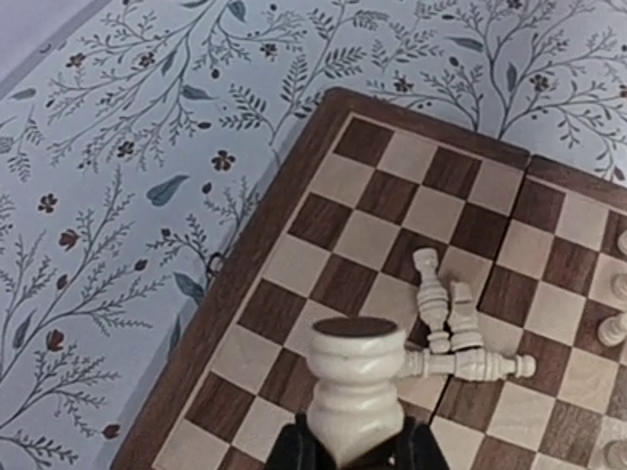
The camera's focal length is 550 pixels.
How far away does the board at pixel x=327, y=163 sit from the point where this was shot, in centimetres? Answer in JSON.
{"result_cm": 33.8}

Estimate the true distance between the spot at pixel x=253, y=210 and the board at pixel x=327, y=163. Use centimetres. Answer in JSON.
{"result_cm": 5.9}

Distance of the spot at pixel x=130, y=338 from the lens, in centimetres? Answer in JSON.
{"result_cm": 33.2}

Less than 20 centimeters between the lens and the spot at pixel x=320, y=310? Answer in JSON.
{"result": false}

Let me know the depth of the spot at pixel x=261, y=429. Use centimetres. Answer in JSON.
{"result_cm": 27.7}

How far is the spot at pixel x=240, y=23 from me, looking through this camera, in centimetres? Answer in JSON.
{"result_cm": 43.4}

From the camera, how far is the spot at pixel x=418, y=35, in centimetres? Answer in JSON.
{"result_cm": 40.6}

